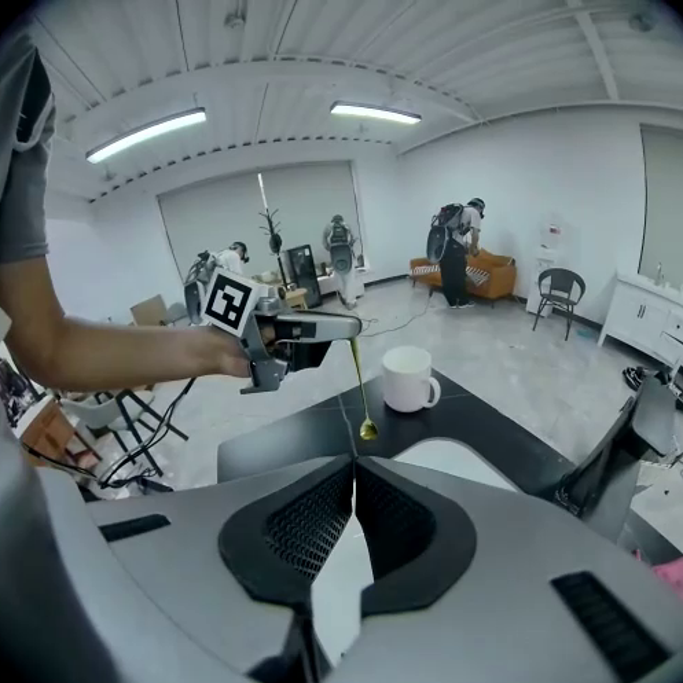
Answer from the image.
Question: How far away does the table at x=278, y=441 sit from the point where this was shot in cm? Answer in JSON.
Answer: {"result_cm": 33.7}

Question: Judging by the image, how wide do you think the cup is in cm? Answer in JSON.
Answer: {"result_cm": 8.0}

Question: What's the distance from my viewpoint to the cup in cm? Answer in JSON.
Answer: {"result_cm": 31.7}

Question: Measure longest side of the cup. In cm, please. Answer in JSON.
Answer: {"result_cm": 11.5}

